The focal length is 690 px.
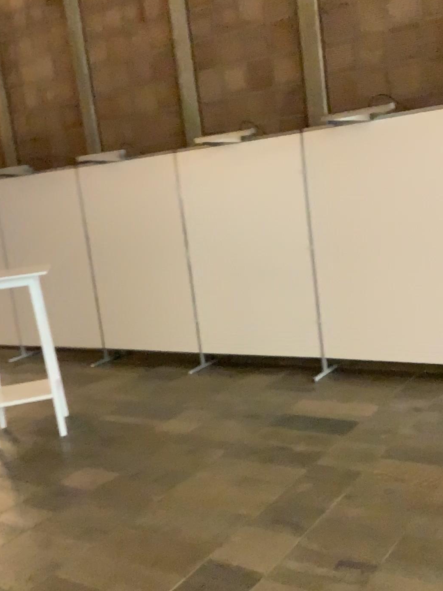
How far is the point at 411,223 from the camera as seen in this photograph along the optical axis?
4.87 meters

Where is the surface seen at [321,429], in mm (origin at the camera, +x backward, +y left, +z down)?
(-4362, -637, 849)

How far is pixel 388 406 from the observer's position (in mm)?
4592

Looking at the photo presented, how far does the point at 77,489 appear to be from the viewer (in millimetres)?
3914

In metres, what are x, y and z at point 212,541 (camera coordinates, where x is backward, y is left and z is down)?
(-3.17, 0.04, 1.13)

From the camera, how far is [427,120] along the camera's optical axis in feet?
15.4

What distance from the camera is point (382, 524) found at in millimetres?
3107

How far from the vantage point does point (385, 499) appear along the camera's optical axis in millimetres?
3339

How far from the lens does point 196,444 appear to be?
14.3 ft

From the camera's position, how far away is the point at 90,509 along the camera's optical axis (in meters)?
3.65

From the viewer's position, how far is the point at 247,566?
115 inches

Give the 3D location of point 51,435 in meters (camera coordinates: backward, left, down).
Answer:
(-4.84, 1.18, 0.98)
